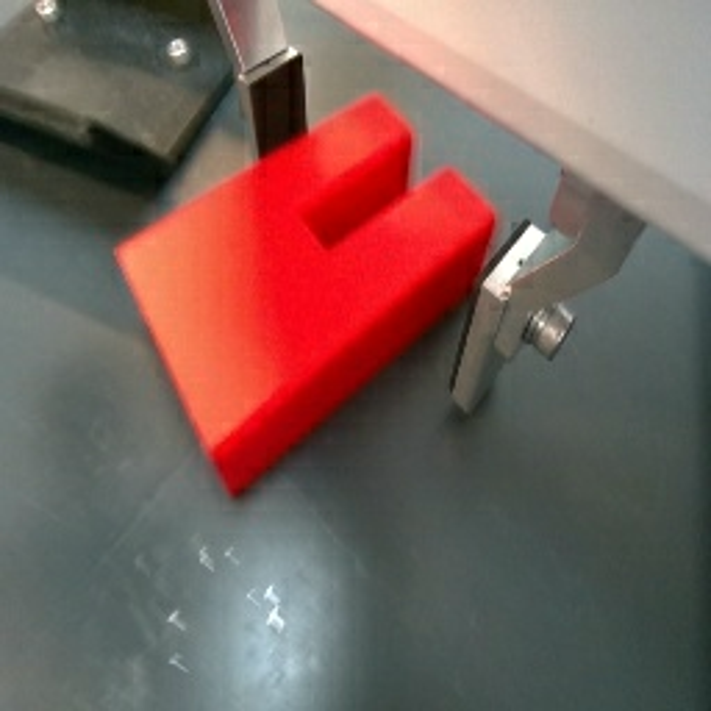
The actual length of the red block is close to 113 mm.
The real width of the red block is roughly 75 mm.
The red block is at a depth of 136 mm.
